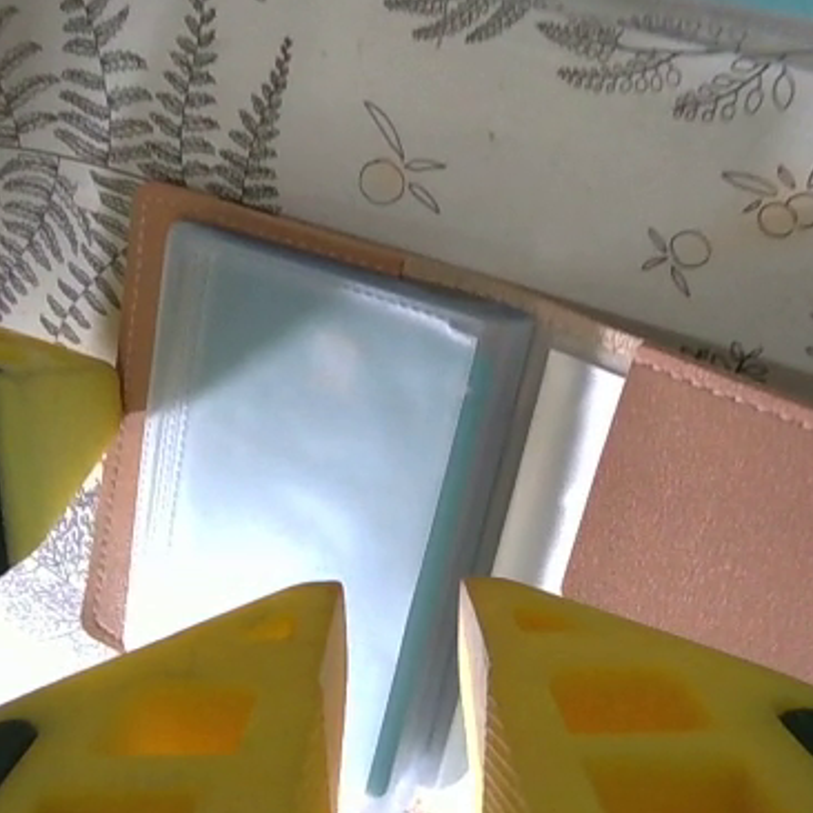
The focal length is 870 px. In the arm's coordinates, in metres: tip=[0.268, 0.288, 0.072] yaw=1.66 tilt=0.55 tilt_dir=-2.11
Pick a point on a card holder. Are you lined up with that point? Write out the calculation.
Card holder: at (709, 509)
Going straight down, the gripper lands at: (537, 482)
Offset right in the picture ≈ 0.026 m
Offset up in the picture ≈ 0.002 m
Picture right, in the arm's axes = (cos(yaw), sin(yaw)) = (cos(1.66), sin(1.66)) = (-0.089, 0.996)
Picture up, in the arm's axes = (-sin(yaw), cos(yaw)) = (-0.996, -0.089)
Move = offset right × picture right + offset up × picture up = 0.026 × (-0.089, 0.996) + 0.002 × (-0.996, -0.089) = (-0.004, 0.026) m
Goal = tip + move = (0.268, 0.288) + (-0.004, 0.026) = (0.264, 0.314) m
Distance to move = √((-0.004)² + 0.026²) = 0.026 m
Lined up (within 0.02 m)? 0.026 ≥ 0.02, so no
